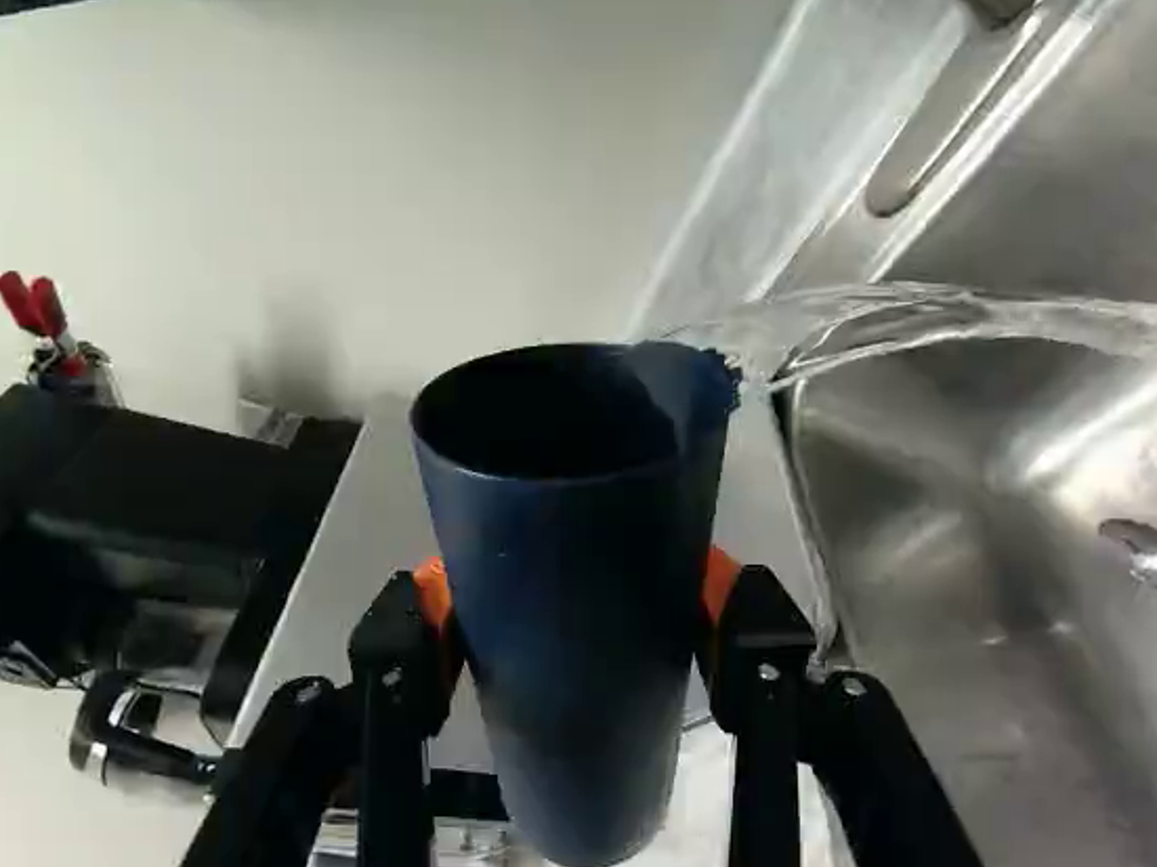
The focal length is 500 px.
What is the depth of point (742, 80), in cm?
37.4
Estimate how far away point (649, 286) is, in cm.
49.1
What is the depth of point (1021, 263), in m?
0.31
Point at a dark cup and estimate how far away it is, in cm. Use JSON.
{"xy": [568, 458], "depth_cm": 15.8}
